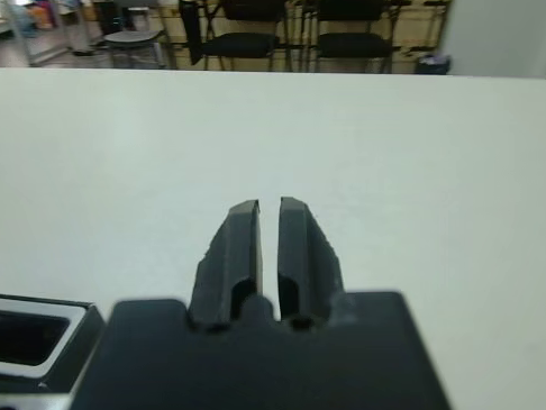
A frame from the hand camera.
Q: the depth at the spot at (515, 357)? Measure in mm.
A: The camera sees the spot at (515, 357) at a depth of 176 mm.
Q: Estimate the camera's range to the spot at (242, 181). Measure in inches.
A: In camera coordinates, the spot at (242, 181) has a depth of 13.1 in.
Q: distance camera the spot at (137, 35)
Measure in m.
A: The distance from the camera to the spot at (137, 35) is 2.501 m.
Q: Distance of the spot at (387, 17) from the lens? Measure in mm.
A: The spot at (387, 17) sits 2344 mm from the camera.
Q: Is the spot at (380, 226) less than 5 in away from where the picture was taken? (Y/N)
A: N
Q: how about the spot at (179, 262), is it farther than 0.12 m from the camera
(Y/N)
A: Y
